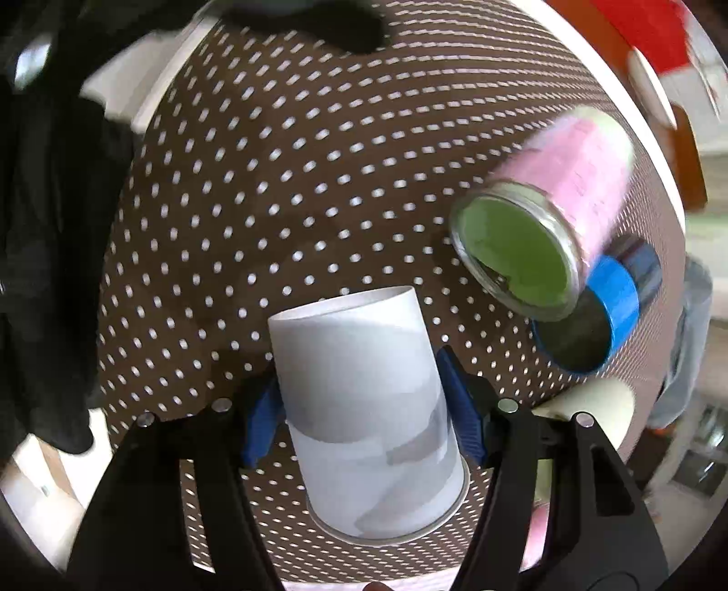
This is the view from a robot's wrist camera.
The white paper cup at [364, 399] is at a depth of 7 cm.
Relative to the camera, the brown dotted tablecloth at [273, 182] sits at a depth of 11 cm.
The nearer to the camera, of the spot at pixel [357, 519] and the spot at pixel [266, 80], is the spot at pixel [357, 519].
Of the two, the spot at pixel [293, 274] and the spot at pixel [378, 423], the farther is the spot at pixel [293, 274].
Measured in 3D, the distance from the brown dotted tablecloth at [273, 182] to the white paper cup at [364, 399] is 9 cm.
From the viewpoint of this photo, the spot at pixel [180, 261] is 10 cm away.
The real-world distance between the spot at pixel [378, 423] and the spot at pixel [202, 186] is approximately 11 cm.
